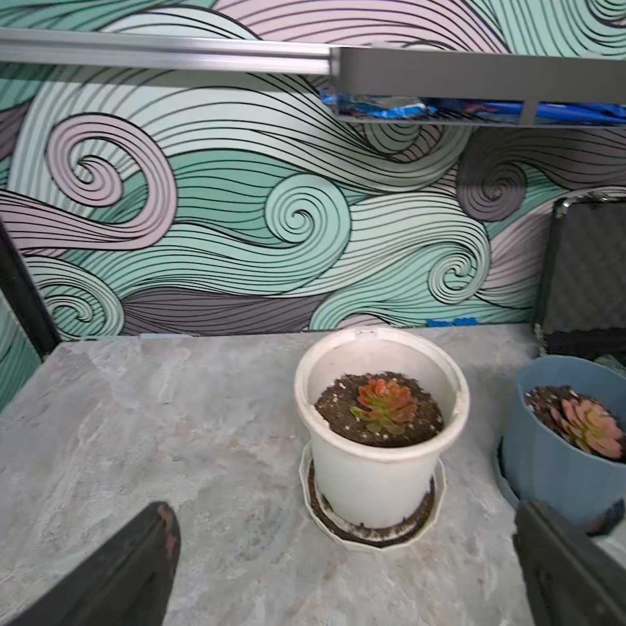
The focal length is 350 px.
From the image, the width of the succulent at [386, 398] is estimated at 0.059m.
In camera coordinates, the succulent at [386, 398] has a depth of 0.355m.
